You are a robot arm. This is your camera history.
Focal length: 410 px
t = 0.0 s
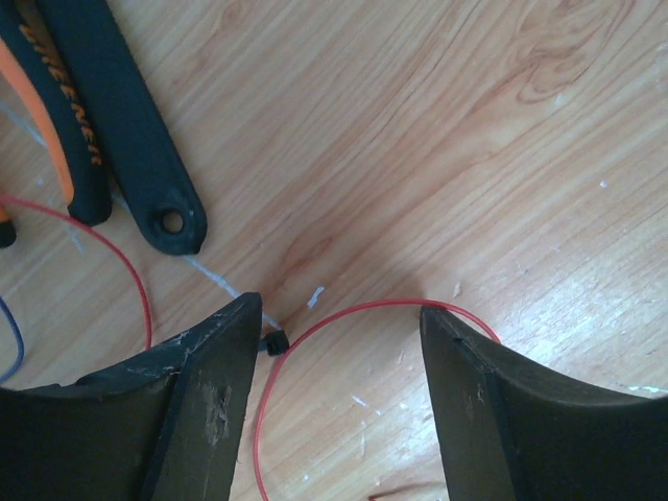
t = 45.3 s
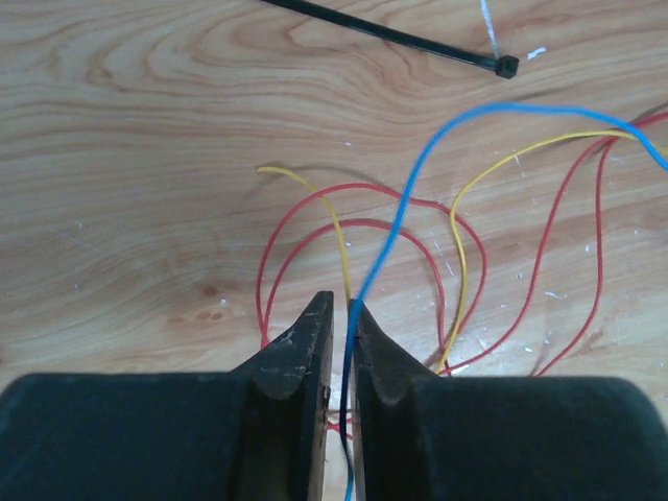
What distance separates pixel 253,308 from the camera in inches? 7.0 in
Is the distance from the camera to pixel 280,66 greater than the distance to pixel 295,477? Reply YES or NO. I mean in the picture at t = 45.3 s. YES
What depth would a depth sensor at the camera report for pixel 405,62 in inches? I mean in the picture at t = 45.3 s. 6.8 in
